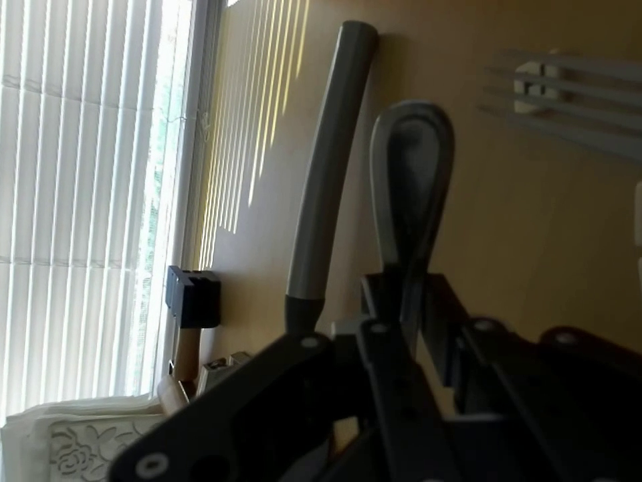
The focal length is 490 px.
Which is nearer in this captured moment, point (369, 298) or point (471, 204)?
point (369, 298)

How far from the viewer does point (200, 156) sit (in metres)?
0.630

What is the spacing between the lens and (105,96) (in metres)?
0.596

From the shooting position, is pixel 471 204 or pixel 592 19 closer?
pixel 592 19

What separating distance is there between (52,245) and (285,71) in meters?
0.390

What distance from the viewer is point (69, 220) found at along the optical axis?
60.7 cm

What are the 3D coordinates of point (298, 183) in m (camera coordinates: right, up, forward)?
(-0.017, 0.043, 0.367)

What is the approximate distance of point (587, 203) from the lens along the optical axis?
0.527 ft

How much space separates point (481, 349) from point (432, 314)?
0.103ft

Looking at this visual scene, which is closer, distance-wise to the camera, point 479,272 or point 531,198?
point 531,198

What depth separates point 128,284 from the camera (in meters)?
0.654

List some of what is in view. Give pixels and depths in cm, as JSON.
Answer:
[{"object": "slim silver metal knife", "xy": [412, 207], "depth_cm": 15.6}]

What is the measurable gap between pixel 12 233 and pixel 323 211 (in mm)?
477

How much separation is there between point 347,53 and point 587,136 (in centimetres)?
15.1

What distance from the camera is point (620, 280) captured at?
149 mm

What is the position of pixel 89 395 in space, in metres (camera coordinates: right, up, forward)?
(-0.314, -0.211, 0.664)

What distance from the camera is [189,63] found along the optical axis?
61.6 centimetres

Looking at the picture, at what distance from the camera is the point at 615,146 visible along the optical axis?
0.151m
